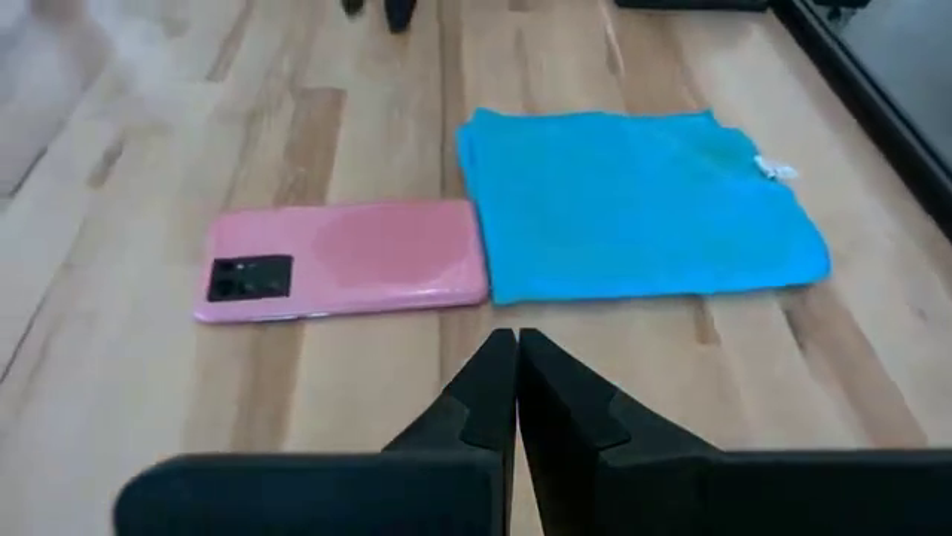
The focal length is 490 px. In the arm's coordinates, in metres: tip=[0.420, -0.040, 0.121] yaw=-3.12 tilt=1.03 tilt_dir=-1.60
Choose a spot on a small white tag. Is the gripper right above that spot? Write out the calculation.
Small white tag: pixel (771, 168)
Where the gripper would land: (473, 493)
Error right in the image ≈ 0.204 m
Error up in the image ≈ 0.208 m
Image right, in the arm's axes = (cos(yaw), sin(yaw)) = (cos(-3.12), sin(-3.12)) = (-1.000, -0.022)
Image up, in the arm's axes = (-sin(yaw), cos(yaw)) = (0.022, -1.000)
Move = error right × image right + error up × image up = 0.204 × (-1.000, -0.022) + 0.208 × (0.022, -1.000) = (-0.199, -0.212) m
Target = tip + move = (0.420, -0.040) + (-0.199, -0.212) = (0.221, -0.252) m
Distance to move = √((-0.199)² + (-0.212)²) = 0.291 m
Lined up (within 0.02 m)? 0.291 ≥ 0.02, so no
